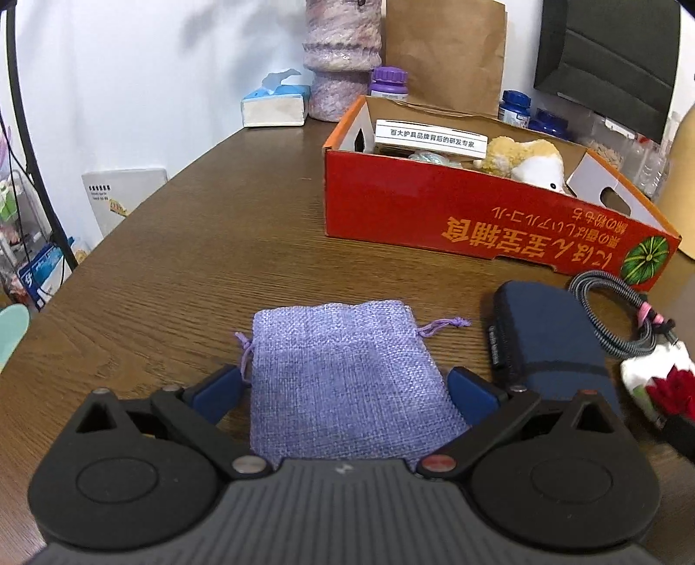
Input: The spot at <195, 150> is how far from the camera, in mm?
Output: 696
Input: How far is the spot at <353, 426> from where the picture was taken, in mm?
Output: 133
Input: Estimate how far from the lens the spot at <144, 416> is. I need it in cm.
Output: 7.8
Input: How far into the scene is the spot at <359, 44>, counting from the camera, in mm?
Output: 393
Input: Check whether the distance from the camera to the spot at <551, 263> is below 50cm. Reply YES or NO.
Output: YES
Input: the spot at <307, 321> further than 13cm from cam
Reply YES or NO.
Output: YES
